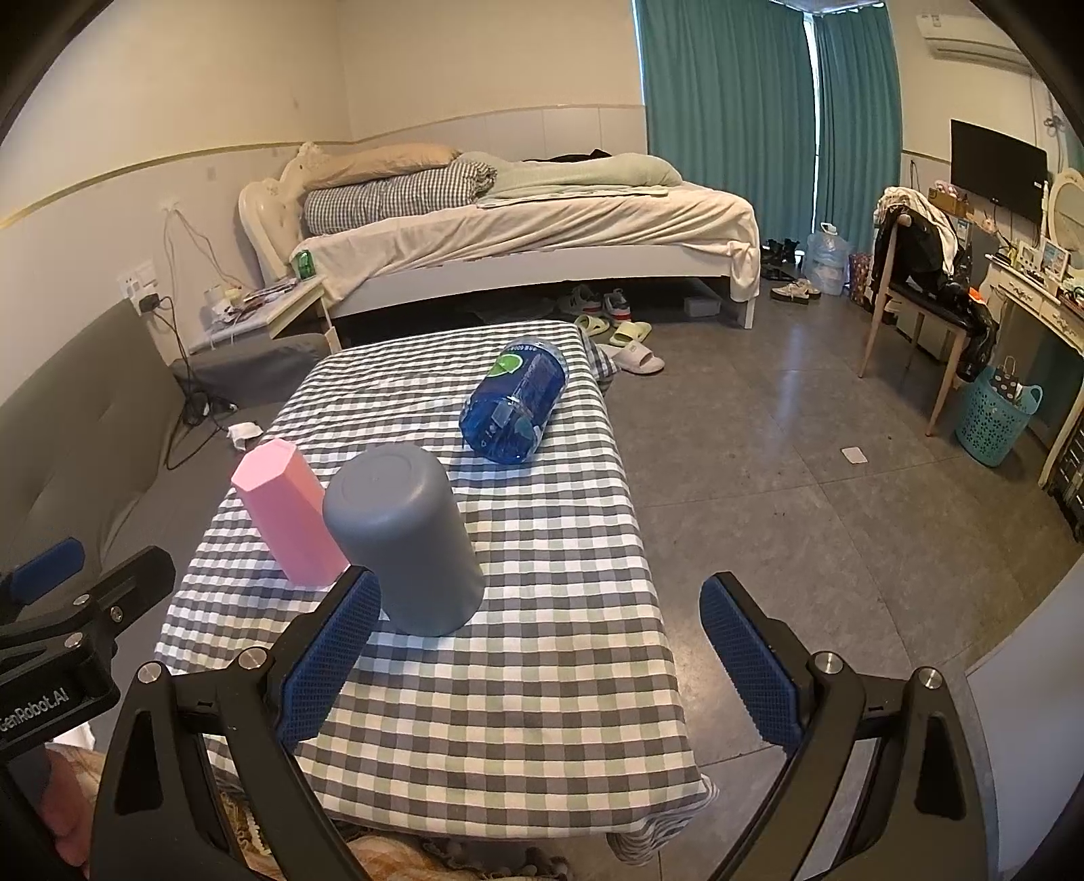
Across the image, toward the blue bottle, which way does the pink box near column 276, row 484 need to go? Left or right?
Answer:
Right
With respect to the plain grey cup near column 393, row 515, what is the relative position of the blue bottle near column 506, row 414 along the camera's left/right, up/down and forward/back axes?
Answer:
Right 42 millimeters, up 60 millimeters and forward 140 millimeters
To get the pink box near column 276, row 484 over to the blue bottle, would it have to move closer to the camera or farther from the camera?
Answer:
Farther
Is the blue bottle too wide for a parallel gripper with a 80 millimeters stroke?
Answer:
No
